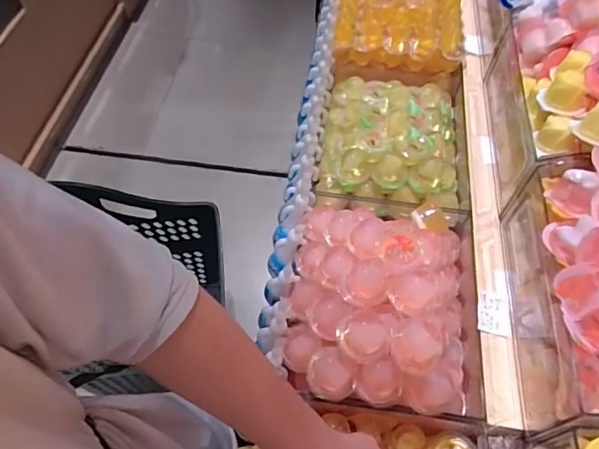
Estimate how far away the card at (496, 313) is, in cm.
63.6
